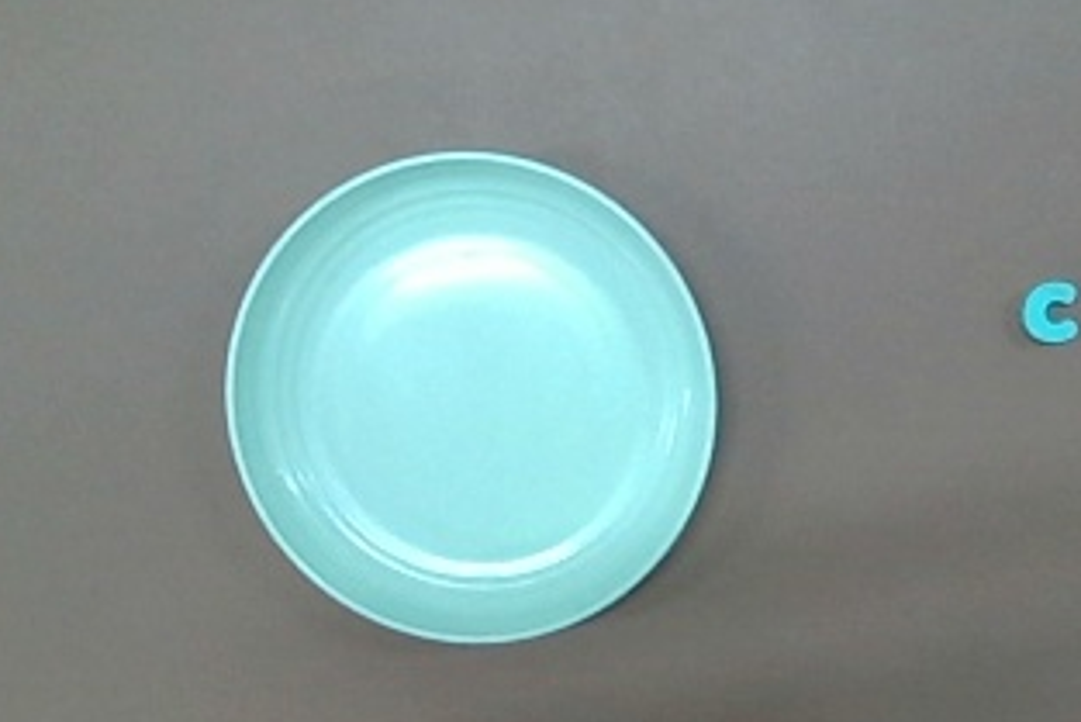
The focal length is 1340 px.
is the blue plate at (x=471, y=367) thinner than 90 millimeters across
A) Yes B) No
B

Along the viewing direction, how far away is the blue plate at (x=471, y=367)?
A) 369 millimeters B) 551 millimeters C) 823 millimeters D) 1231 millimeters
B

